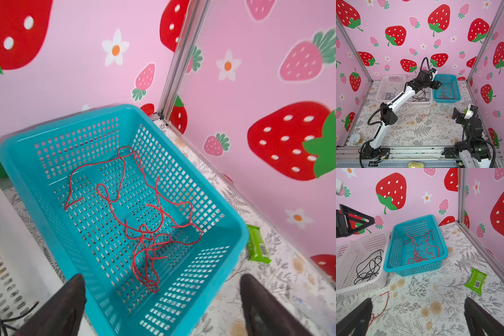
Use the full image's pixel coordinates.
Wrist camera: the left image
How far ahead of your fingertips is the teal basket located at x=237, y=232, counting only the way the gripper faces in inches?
7.2 in

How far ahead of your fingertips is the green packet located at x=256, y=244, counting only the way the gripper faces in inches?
9.6 in

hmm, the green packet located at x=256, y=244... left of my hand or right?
Right

